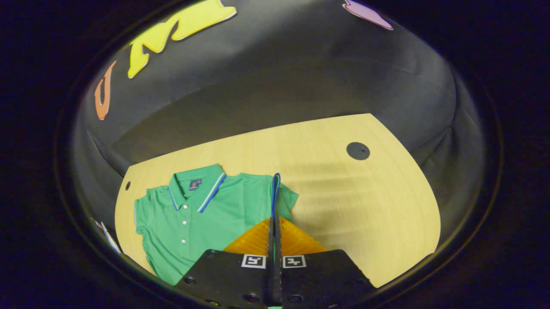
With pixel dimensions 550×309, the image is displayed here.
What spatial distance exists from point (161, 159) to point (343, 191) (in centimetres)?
56.6

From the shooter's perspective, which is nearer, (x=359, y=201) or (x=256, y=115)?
(x=359, y=201)

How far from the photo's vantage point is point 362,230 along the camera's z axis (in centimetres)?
15.6

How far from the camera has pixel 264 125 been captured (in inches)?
13.92

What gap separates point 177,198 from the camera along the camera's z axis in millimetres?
242

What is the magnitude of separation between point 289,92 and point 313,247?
0.980 ft

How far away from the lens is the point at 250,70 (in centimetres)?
20.6

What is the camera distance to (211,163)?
31.8cm

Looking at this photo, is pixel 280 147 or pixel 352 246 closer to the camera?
pixel 352 246

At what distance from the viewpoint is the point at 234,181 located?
26.2cm

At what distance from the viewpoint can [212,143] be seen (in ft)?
1.215

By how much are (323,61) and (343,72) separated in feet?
0.184

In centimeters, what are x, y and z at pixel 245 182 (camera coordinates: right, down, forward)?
(-5.7, 5.1, 25.6)

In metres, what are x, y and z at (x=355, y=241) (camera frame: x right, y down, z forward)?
(0.124, 0.146, 0.147)

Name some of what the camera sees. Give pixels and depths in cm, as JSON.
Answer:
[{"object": "table", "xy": [365, 201], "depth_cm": 18.7}]

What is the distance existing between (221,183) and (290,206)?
148mm

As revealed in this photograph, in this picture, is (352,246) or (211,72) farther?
(211,72)

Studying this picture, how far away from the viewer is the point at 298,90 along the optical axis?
0.857 ft
